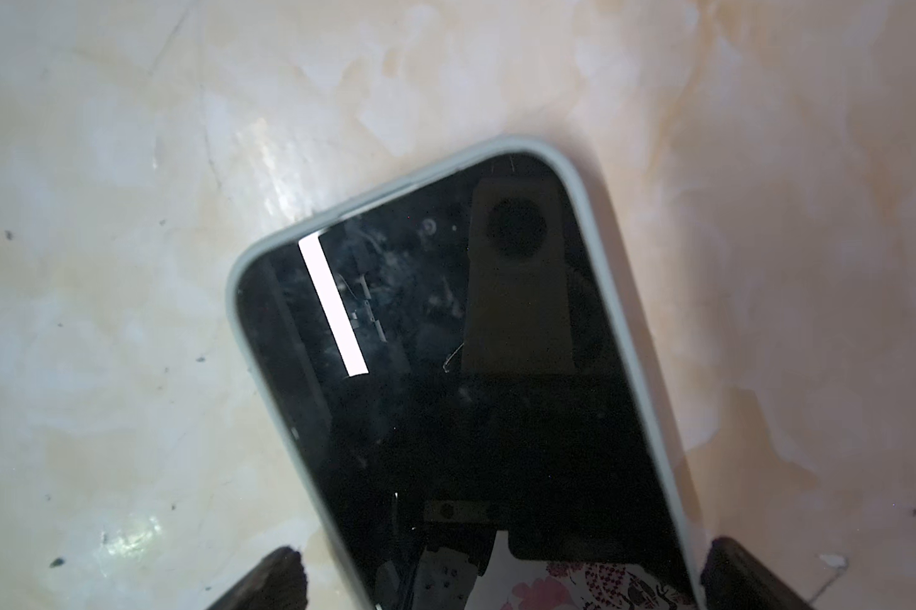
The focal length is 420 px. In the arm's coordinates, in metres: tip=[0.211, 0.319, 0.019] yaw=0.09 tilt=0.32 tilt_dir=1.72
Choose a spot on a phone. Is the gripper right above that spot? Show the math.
Phone: at (429, 315)
Spot straight below the gripper: (497, 553)
Error right in the picture ≈ -0.013 m
Error up in the picture ≈ 0.053 m
Picture right, in the arm's axes = (cos(yaw), sin(yaw)) = (cos(0.09), sin(0.09)) = (0.996, 0.090)
Picture up, in the arm's axes = (-sin(yaw), cos(yaw)) = (-0.090, 0.996)
Move = error right × picture right + error up × picture up = -0.013 × (0.996, 0.090) + 0.053 × (-0.090, 0.996) = (-0.018, 0.052) m
New position = tip + move = (0.211, 0.319) + (-0.018, 0.052) = (0.193, 0.371) m
Distance to move = √((-0.018)² + 0.052²) = 0.055 m
Lined up (within 0.02 m)? 0.055 ≥ 0.02, so no
